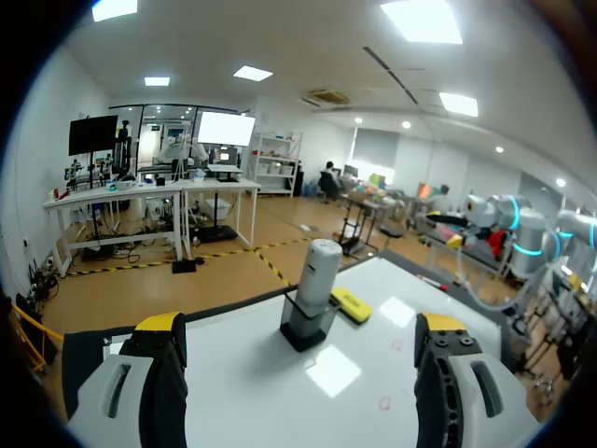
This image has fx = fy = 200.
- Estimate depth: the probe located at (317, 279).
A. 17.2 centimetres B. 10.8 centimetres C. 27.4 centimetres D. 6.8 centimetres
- C.
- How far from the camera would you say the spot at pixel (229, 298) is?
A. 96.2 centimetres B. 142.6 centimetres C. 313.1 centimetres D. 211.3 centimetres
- B.
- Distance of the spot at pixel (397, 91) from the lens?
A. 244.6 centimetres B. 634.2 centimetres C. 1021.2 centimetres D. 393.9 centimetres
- A.
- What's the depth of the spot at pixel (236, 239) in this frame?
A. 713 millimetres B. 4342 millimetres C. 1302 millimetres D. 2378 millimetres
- D.
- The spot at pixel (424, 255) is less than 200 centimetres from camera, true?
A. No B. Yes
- A.
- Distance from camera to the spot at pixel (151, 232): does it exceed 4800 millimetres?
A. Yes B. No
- B.
